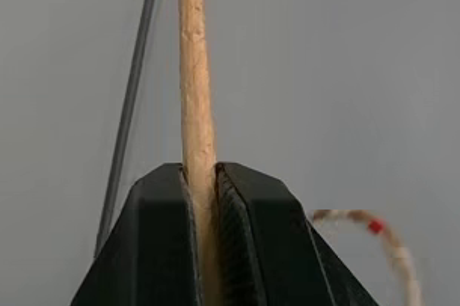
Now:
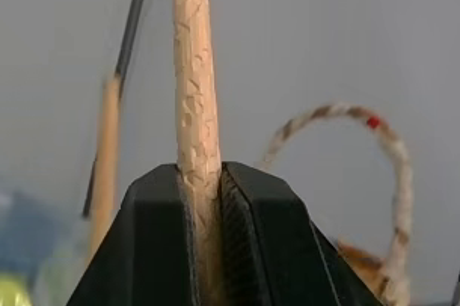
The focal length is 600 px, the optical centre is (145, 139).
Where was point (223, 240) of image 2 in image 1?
on the gripper
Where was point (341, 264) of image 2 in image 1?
on the gripper
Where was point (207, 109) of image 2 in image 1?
moved
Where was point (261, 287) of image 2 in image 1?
on the gripper
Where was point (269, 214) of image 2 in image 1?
on the gripper
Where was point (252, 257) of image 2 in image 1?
on the gripper
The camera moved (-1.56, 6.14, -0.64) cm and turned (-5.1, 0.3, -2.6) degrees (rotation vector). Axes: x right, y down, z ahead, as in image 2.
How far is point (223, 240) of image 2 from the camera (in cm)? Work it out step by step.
In image 1: it moves with the camera, so can't triangulate
Estimated depth ≈ 8.3 cm
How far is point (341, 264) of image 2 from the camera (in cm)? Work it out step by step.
In image 1: it moves with the camera, so can't triangulate
Estimated depth ≈ 7.1 cm
